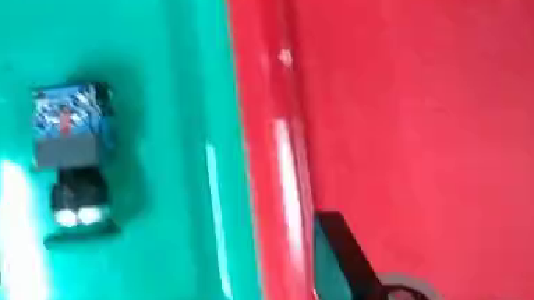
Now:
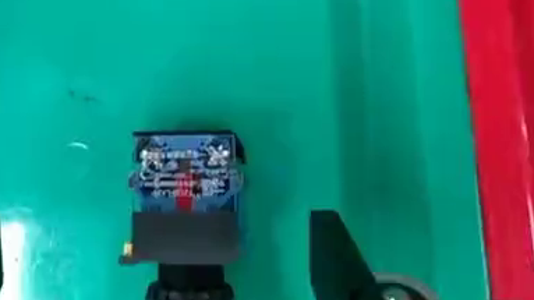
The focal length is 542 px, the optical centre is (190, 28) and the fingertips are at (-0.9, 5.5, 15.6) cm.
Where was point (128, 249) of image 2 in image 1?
[35, 163]
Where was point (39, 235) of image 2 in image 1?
out of view
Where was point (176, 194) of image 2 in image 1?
[60, 126]
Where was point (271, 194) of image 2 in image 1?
[130, 115]
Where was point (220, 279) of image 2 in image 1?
[97, 173]
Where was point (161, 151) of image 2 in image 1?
[48, 100]
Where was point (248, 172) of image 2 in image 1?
[113, 103]
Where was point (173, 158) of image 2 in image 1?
[56, 103]
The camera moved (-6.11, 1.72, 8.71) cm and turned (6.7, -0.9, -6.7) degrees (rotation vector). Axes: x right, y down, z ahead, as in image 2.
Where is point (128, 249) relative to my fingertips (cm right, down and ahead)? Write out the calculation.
Same point in image 1: (35, 163)
Lens distortion: small
Without the rotation = (35, 163) rotated by (-6.7, 0.9, 6.7) degrees = (20, 212)
Disparity in x = 20 - 128 = -108 px
Pixels from centre = 20 - 190 = -170 px
Depth = (focal length * move right - pixels from centre * move ahead) / disparity = (542 * (-6.11) - (-170) * 8.71) / (-108) = (-3311.62 - (-1480.7)) / (-108) = -1830.92 / (-108) = 17.0 cm
Right of the camera = (x - centre x) * depth / focal length = (128 - 190) * 17.0 / 542 = -1.9 cm
Down from the camera = (y - centre y) * depth / focal length = (249 - 28) * 17.0 / 542 = 6.9 cm
From the fingertips = (right, down, depth) - fingertips = (-1.9, 6.9, 17.0) - (-0.9, 5.5, 15.6) = (-1.0, 1.4, 1.4) cm
Would closing now pinch that exact spot? maybe
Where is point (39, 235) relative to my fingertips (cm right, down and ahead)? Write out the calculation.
Same point in image 1: out of view, so can't triangulate
Depth by eye ~ 20.0 cm
Right of the camera = (x - centre x) * depth / focal length = (39 - 190) * 20.0 / 542 = -5.6 cm
Down from the camera = (y - centre y) * depth / focal length = (235 - 28) * 20.0 / 542 = 7.6 cm
From the fingertips = (right, down, depth) - fingertips = (-5.6, 7.6, 20.0) - (-0.9, 5.5, 15.6) = (-4.7, 2.1, 4.4) cm
Would closing now pinch that exact spot? no
